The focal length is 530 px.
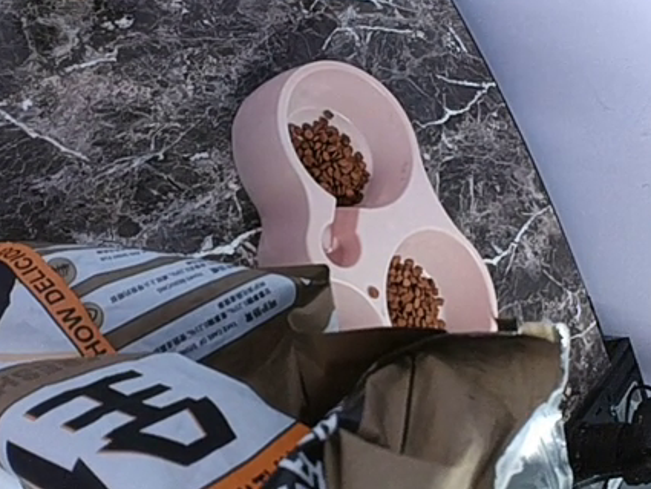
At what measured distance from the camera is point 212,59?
41.5 centimetres

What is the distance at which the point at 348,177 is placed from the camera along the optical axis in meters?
0.434

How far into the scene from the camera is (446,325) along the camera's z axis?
472mm

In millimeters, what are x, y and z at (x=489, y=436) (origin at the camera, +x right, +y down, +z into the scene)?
(28, 33, 83)

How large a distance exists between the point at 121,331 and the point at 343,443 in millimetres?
116

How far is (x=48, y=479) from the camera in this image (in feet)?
0.295

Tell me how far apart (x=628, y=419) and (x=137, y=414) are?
72.5 cm

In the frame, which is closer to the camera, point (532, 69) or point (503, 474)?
point (503, 474)

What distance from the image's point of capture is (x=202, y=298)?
0.185 meters

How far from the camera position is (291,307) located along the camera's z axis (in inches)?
7.76

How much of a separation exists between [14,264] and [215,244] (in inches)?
8.41

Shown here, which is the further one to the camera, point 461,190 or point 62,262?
point 461,190

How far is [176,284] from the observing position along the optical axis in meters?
0.186

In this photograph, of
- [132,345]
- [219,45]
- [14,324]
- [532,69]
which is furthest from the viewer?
[532,69]

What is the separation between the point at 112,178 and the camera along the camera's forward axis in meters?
0.345

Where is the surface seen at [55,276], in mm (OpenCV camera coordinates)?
(-95, 11, 168)

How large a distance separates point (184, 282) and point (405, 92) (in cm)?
41.0

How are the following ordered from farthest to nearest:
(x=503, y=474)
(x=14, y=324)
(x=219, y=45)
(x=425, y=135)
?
(x=425, y=135) > (x=219, y=45) > (x=14, y=324) > (x=503, y=474)

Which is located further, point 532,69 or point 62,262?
point 532,69

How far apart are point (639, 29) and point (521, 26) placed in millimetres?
172

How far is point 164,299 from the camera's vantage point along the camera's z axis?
0.180 metres

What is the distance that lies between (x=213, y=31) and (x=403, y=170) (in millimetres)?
204

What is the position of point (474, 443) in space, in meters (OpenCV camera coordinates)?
(0.024, 0.033, 0.080)
